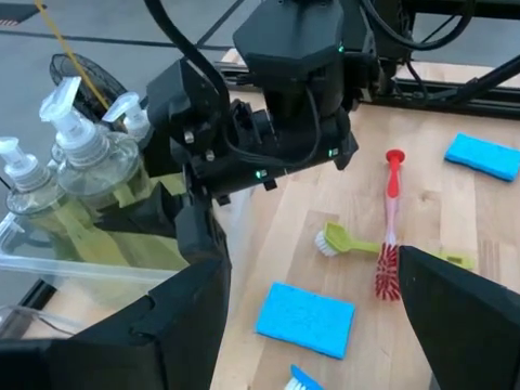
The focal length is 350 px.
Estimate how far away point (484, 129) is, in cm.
61.8
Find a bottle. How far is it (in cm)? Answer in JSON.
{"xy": [103, 174], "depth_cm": 26.9}
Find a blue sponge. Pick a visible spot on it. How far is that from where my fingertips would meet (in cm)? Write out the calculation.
Where the fingertips would meet: pixel (310, 259), depth: about 11.0 cm
Blue sponge: pixel (304, 319), depth: about 40.6 cm
Ahead = object depth - fingertip depth = 40.6 - 11.0 = 29.6 cm
Right of the fingertips: about 2.1 cm
Down from the fingertips: about 12.1 cm
Total distance = sqrt(ahead^2 + right^2 + down^2) = sqrt(29.6^2 + 2.1^2 + 12.1^2) = 32.0 cm
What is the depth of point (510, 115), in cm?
62.6
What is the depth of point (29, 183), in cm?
30.8
